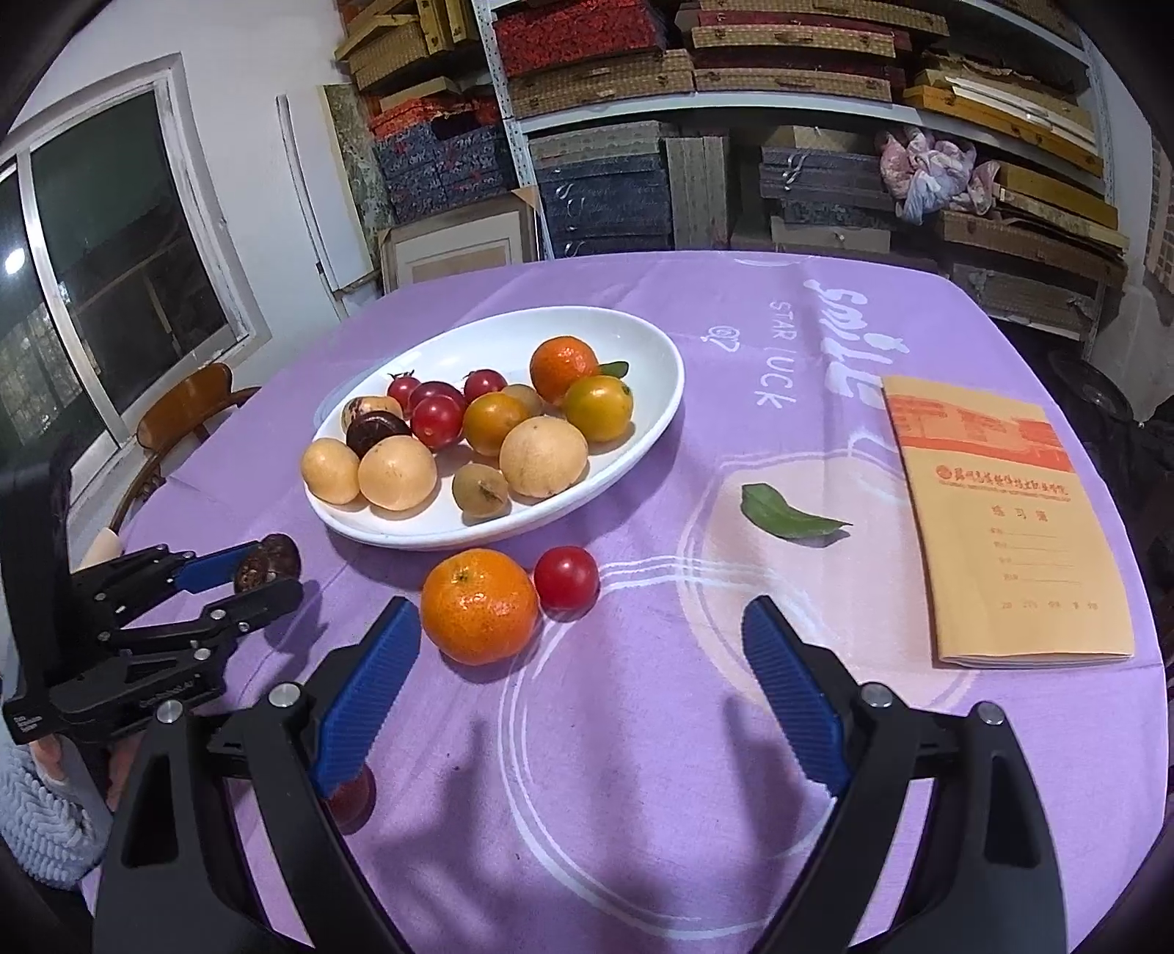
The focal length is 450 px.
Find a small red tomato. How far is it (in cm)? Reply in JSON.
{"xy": [564, 571], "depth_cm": 18.4}
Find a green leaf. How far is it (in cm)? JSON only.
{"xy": [764, 505], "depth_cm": 20.3}
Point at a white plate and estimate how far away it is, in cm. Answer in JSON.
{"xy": [499, 343], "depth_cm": 37.3}
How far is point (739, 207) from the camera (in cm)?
111.2
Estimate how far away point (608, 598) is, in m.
0.194
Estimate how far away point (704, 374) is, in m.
0.315
